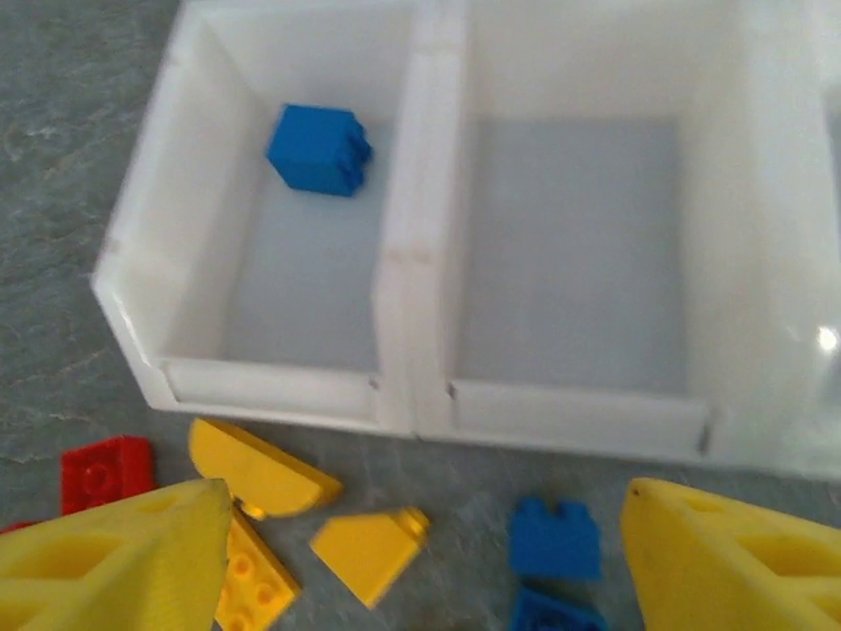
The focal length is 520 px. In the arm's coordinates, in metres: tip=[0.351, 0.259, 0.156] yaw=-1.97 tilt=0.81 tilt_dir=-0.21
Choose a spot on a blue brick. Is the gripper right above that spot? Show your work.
Blue brick: pixel (555, 537)
Going straight down, the gripper lands at: (487, 496)
Offset right in the picture ≈ 0.026 m
Offset up in the picture ≈ -0.013 m
Picture right, in the arm's axes = (cos(yaw), sin(yaw)) = (cos(-1.97), sin(-1.97)) = (-0.389, -0.921)
Picture up, in the arm's axes = (-sin(yaw), cos(yaw)) = (0.921, -0.389)
Move = offset right · picture right + offset up · picture up = 0.026 · (-0.389, -0.921) + (-0.013) · (0.921, -0.389) = (-0.022, -0.019) m
Goal = tip + move = (0.351, 0.259) + (-0.022, -0.019) = (0.329, 0.240) m
Distance to move = √((-0.022)² + (-0.019)²) = 0.029 m
Lined up (within 0.02 m)? 0.029 ≥ 0.02, so no
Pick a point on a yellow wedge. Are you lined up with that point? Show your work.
Yellow wedge: pixel (369, 550)
Going straight down, the gripper lands at: (487, 496)
Offset right in the picture ≈ -0.042 m
Offset up in the picture ≈ -0.019 m
Picture right, in the arm's axes = (cos(yaw), sin(yaw)) = (cos(-1.97), sin(-1.97)) = (-0.389, -0.921)
Picture up, in the arm's axes = (-sin(yaw), cos(yaw)) = (0.921, -0.389)
Move = offset right · picture right + offset up · picture up = -0.042 · (-0.389, -0.921) + (-0.019) · (0.921, -0.389) = (-0.001, 0.046) m
Goal = tip + move = (0.351, 0.259) + (-0.001, 0.046) = (0.350, 0.305) m
Distance to move = √((-0.001)² + 0.046²) = 0.046 m
Lined up (within 0.02 m)? 0.046 ≥ 0.02, so no
